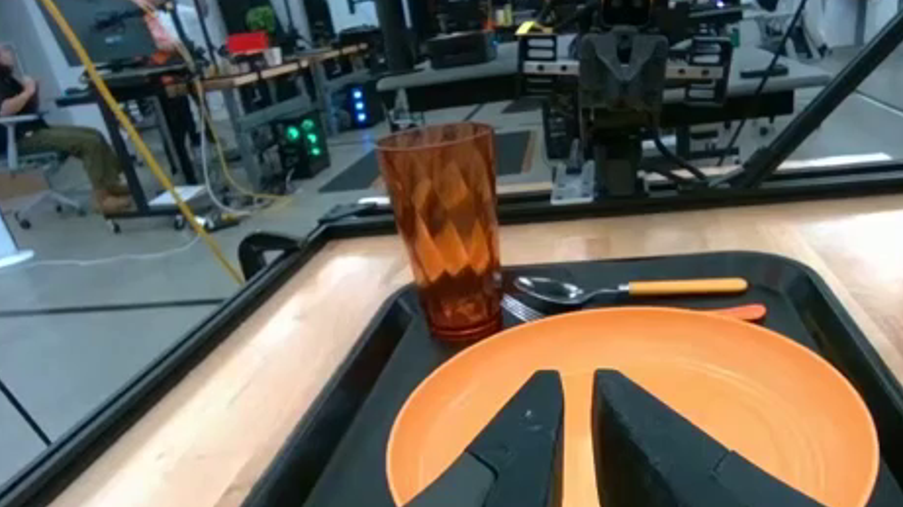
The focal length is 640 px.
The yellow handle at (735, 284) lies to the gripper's right.
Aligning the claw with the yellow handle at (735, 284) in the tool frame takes 16.1 centimetres right and 11.1 centimetres down.
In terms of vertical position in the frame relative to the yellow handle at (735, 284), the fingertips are further down.
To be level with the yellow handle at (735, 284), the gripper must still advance 39.4 centimetres.
